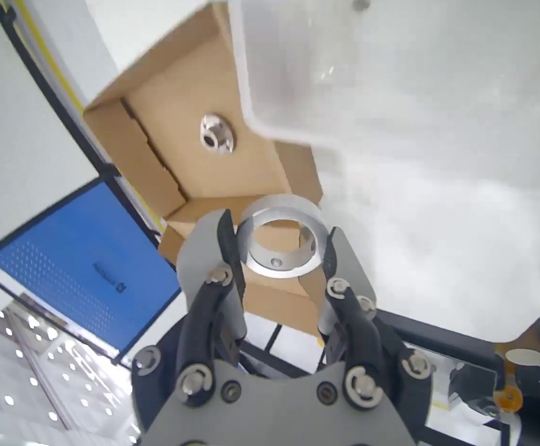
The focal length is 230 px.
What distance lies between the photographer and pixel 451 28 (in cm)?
15.2

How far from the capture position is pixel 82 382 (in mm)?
2308

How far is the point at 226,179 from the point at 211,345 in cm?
30.8

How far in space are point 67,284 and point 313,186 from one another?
183.0 cm

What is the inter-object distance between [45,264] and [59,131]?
2.700ft

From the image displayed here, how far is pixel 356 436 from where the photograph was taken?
0.05 m

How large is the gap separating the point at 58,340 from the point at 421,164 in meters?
3.38

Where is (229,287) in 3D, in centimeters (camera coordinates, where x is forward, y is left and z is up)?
(9.0, 1.6, -2.6)

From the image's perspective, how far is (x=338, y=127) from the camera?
21.4 cm

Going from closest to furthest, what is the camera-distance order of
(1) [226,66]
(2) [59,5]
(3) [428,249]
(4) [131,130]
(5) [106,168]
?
(1) [226,66] < (3) [428,249] < (4) [131,130] < (2) [59,5] < (5) [106,168]

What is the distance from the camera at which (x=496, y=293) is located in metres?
0.27

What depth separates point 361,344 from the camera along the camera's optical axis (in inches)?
2.72

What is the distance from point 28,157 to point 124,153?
1.47 metres

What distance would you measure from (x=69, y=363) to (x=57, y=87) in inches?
106.99

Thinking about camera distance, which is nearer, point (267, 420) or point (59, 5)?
point (267, 420)

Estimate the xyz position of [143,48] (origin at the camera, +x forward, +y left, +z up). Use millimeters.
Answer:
(286, 162, 223)

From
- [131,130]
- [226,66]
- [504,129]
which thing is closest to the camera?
[504,129]

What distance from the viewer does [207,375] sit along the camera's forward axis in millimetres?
59

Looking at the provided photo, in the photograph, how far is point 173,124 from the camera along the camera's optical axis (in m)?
0.33

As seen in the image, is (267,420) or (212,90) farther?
(212,90)

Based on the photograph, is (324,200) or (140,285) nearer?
(324,200)

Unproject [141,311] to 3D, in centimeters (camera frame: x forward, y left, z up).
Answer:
(179.2, 105.4, -72.0)

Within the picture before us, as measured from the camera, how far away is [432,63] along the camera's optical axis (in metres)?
0.17
